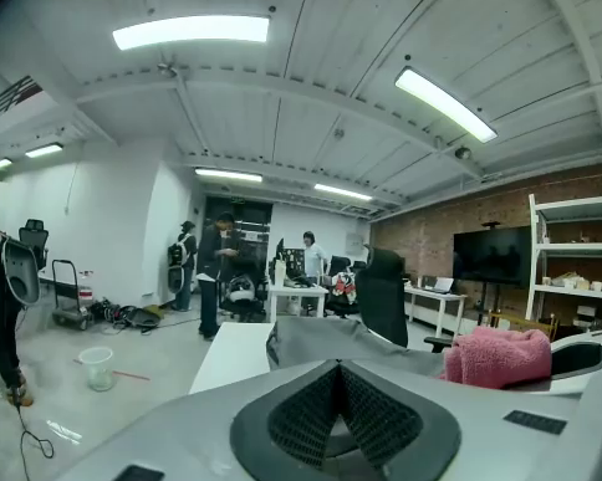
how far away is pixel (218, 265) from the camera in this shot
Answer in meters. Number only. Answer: 2.22
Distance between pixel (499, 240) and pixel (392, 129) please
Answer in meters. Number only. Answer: 1.97
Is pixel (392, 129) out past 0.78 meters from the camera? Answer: yep
